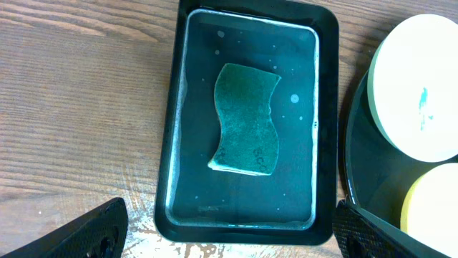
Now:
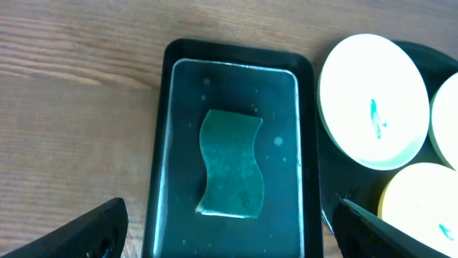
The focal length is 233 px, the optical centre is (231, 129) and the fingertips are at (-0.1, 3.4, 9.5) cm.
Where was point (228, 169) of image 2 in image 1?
[243, 126]
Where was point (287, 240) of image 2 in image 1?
[299, 199]
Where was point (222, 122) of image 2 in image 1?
[238, 77]
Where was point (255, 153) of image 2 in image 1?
[271, 110]
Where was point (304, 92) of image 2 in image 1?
[325, 51]
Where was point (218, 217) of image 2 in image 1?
[231, 173]
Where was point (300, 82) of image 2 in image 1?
[321, 40]
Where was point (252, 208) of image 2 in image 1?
[266, 166]
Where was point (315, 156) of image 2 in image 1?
[333, 116]
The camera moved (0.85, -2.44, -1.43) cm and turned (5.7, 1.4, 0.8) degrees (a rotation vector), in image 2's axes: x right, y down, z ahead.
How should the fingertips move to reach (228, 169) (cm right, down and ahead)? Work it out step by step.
Match in image 1: (243, 126)
Lens distortion: small
Corrected for the turn = (243, 126) rotated by (-5.7, -1.4, -0.8) degrees = (237, 149)
Shift in y = 149 - 169 = -20 px
Pixels from centre = 149 - 129 = 20 px
Depth = (focal length × move down - pixels from centre × move ahead) / shift = (233 × (-2.44) - 20 × (-1.43)) / (-20) = (-568.52 - (-28.6)) / (-20) = -539.92 / (-20) = 27.0 cm
Right of the camera = (x - centre x) × depth / focal length = (228 - 231) × 27.0 / 233 = -0.3 cm
Down from the camera = (y - centre y) × depth / focal length = (169 - 129) × 27.0 / 233 = 4.6 cm
From the fingertips = (right, down, depth) - fingertips = (-0.3, 4.6, 27.0) - (-0.1, 3.4, 9.5) = (-0.2, 1.2, 17.5) cm
Between the fingers? no
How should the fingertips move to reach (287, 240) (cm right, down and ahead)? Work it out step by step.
Match in image 1: (299, 199)
Lens distortion: small
Corrected for the turn = (299, 199) rotated by (-5.7, -1.4, -0.8) degrees = (296, 224)
Shift in y = 224 - 240 = -16 px
Pixels from centre = 224 - 129 = 95 px
Depth = (focal length × move down - pixels from centre × move ahead) / shift = (233 × (-2.44) - 95 × (-1.43)) / (-16) = (-568.52 - (-135.85)) / (-16) = -432.67 / (-16) = 27.0 cm
Right of the camera = (x - centre x) × depth / focal length = (287 - 231) × 27.0 / 233 = 6.5 cm
Down from the camera = (y - centre y) × depth / focal length = (240 - 129) × 27.0 / 233 = 12.9 cm
From the fingertips = (right, down, depth) - fingertips = (6.5, 12.9, 27.0) - (-0.1, 3.4, 9.5) = (6.6, 9.5, 17.5) cm
Between the fingers? no
